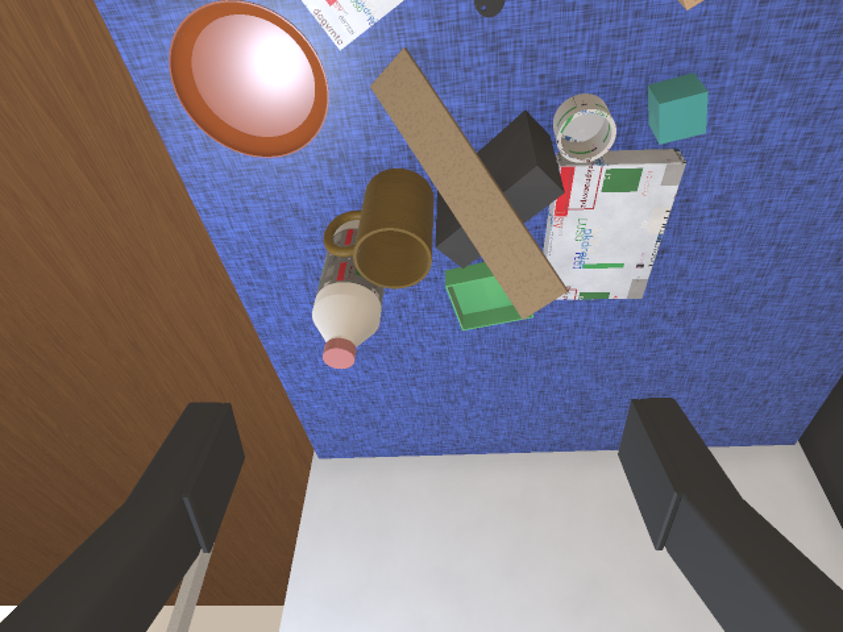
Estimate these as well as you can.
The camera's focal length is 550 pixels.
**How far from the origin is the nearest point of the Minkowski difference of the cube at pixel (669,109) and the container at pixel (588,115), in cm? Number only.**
3

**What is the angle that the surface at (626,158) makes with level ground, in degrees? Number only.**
88

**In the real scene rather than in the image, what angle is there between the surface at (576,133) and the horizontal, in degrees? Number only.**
0

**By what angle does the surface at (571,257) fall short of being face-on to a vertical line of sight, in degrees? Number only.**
0

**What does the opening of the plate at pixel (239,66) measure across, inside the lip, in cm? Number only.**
14

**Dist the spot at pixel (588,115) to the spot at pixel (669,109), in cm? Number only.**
7

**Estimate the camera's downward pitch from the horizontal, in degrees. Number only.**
44

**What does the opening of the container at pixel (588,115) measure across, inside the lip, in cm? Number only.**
4

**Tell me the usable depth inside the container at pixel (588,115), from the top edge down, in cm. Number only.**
3

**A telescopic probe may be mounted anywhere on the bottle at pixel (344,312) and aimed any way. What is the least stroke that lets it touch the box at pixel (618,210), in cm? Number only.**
18

